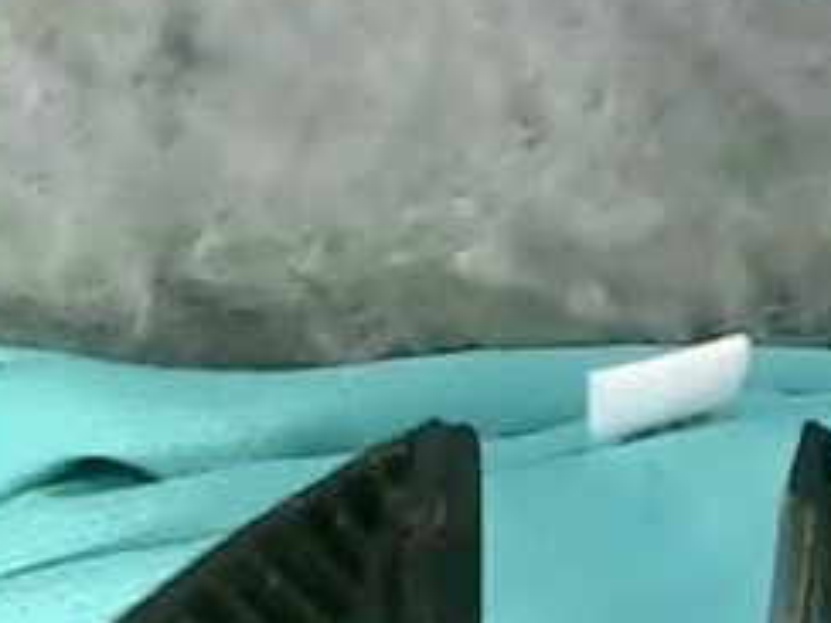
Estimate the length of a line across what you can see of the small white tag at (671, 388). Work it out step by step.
Actual size ≈ 1.6 cm
Edges: (588, 411), (746, 369)
Size in pixels = sqrt((746 - 588)^2 + (411 - 369)^2) = 163 px
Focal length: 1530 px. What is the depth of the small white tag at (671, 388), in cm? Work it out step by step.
Depth = focal length * actual size / size in pixels = 1530 * 1.6 / 163 = 15.0 cm
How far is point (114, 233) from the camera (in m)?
0.150
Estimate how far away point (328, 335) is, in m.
0.154
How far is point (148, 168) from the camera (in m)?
0.147
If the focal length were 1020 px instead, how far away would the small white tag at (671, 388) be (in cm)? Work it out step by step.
Depth = focal length * actual size / size in pixels = 1020 * 1.6 / 163 = 10.0 cm
